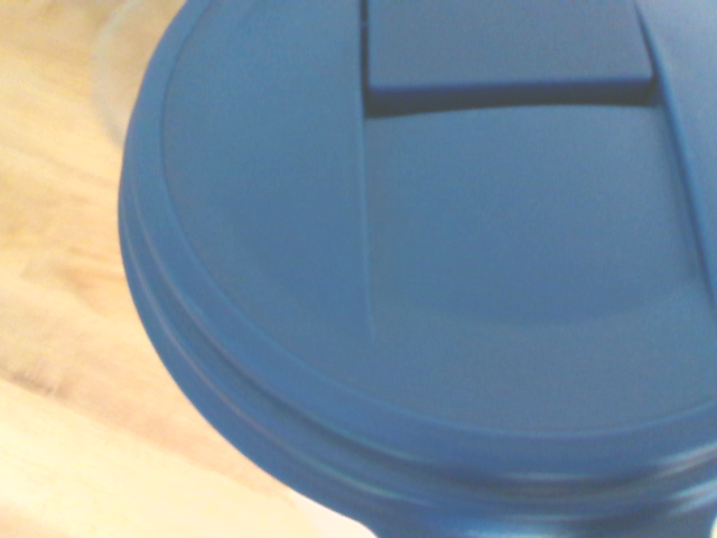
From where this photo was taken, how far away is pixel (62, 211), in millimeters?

363

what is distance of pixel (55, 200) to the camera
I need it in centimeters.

36.4

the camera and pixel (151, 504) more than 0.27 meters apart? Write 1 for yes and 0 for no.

1

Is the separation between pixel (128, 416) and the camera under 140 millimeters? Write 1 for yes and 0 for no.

0

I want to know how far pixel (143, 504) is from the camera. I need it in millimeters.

348

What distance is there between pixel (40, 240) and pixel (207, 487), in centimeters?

15.6

